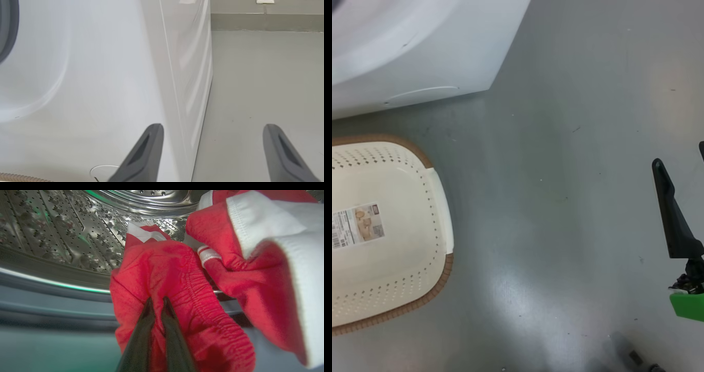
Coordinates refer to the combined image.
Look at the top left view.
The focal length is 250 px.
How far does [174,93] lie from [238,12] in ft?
2.580

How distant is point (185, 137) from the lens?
430 mm

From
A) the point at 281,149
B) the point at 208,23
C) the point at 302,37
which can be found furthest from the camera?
the point at 302,37

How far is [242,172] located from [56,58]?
1.349ft

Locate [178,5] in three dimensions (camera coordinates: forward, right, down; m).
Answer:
(0.353, 0.023, -0.116)

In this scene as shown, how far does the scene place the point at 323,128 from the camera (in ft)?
1.860

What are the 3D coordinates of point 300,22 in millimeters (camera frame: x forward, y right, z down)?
(943, 547, -276)

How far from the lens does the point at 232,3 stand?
42.60 inches

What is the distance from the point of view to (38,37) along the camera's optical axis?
0.313 m

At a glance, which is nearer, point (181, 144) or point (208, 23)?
point (181, 144)

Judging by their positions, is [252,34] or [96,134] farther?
[252,34]

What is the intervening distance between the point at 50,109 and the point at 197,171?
0.320 m

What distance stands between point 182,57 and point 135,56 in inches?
4.88

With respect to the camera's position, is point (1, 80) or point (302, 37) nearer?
point (1, 80)

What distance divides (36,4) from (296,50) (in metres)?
0.846

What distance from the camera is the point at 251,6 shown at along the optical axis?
1041mm

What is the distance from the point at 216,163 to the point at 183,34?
1.014 feet

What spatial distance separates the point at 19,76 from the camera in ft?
1.195

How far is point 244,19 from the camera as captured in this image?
1.008 m

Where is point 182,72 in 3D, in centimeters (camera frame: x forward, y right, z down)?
(38.3, 3.0, -2.8)

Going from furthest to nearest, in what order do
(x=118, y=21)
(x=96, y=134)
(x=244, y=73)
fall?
1. (x=244, y=73)
2. (x=96, y=134)
3. (x=118, y=21)

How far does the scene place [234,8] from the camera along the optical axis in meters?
1.040

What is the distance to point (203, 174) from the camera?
52.4 centimetres
